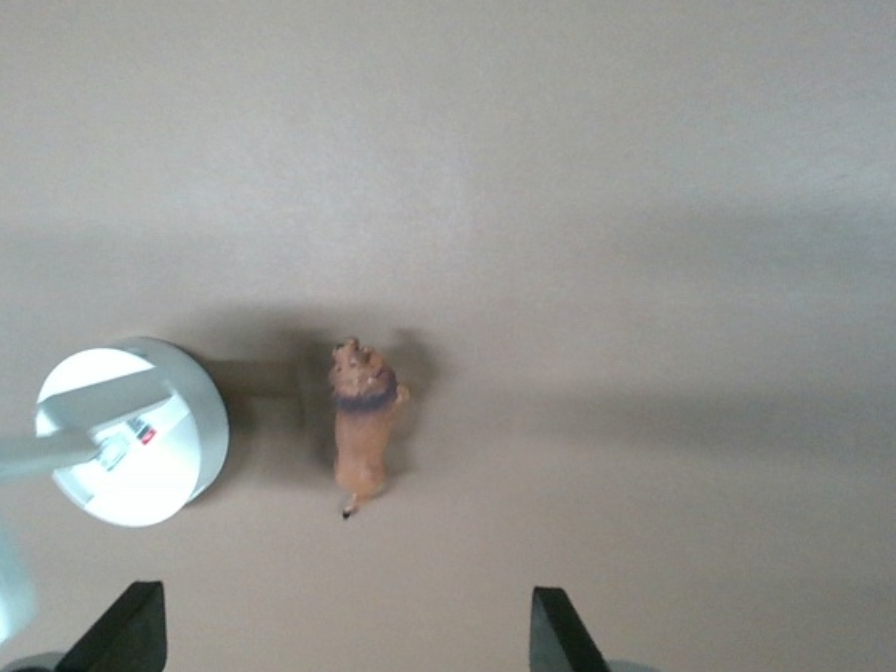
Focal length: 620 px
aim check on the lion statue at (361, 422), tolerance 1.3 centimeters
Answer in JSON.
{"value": false}

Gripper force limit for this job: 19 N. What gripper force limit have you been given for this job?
The gripper force limit is 19 N.

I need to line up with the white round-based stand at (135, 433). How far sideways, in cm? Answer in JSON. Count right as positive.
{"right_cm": -15.2}

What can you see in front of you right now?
A small toy lion lies on a plain beige-grey surface beside a white object with a round base, with two dark gripper fingers at the bottom edge.

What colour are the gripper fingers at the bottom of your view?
They are black.

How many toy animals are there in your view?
There is one toy animal.

